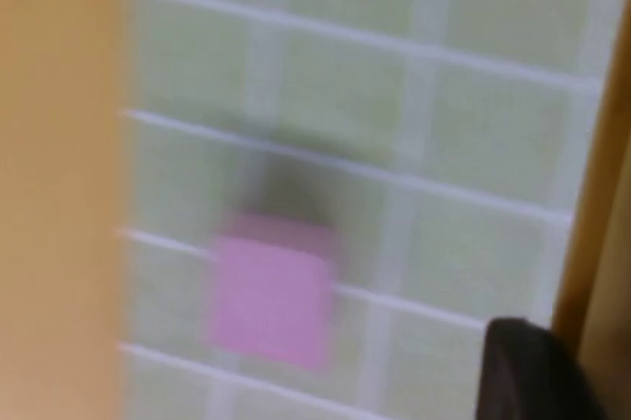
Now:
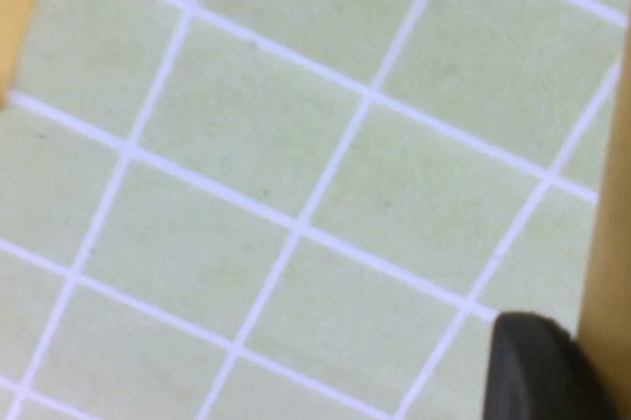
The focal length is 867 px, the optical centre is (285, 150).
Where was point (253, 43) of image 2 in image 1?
[262, 386]
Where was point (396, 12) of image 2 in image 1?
[357, 347]
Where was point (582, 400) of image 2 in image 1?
on the gripper
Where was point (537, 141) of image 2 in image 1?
out of view
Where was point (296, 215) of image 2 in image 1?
out of view
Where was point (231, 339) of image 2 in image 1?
out of view
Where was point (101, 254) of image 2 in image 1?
out of view
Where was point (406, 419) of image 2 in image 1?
out of view
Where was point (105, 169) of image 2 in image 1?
out of view
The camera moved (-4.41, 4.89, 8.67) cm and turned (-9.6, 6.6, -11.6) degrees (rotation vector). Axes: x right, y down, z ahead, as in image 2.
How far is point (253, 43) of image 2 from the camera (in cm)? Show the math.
In image 1: (262, 386)
Lens distortion: small
Corrected for the turn = (262, 386) rotated by (9.6, -6.6, 11.6) degrees = (132, 219)
Disparity in y = 219 - 43 = 176 px
Pixels from centre = 219 - 150 = 69 px
Depth = (focal length × move down - pixels from centre × move ahead) / disparity = (867 × 4.89 - 69 × 8.67) / 176 = (4239.63 - 598.23) / 176 = 3641.4 / 176 = 20.7 cm
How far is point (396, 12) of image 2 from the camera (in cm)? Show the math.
In image 1: (357, 347)
Lens distortion: small
Corrected for the turn = (357, 347) rotated by (9.6, -6.6, 11.6) degrees = (231, 199)
Disparity in y = 199 - 12 = 187 px
Pixels from centre = 199 - 150 = 49 px
Depth = (focal length × move down - pixels from centre × move ahead) / disparity = (867 × 4.89 - 49 × 8.67) / 187 = (4239.63 - 424.83) / 187 = 3814.8 / 187 = 20.4 cm
